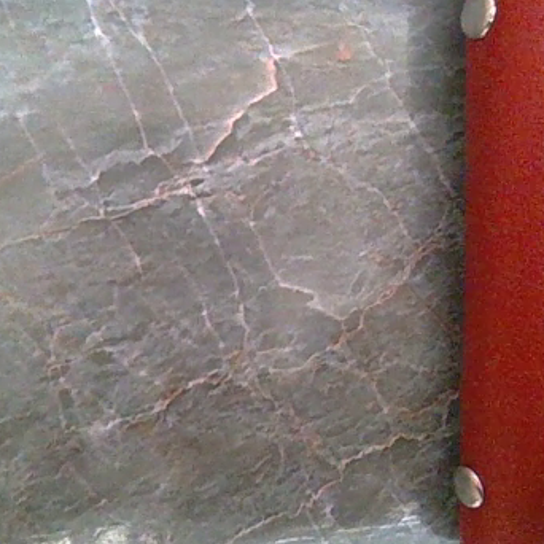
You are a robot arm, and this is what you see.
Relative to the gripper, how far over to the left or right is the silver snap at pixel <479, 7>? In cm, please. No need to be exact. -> It's 3 cm right.
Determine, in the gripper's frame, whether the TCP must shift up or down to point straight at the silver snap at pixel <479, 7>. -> Move up.
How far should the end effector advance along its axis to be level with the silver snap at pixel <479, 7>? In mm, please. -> I'd say 27 mm.
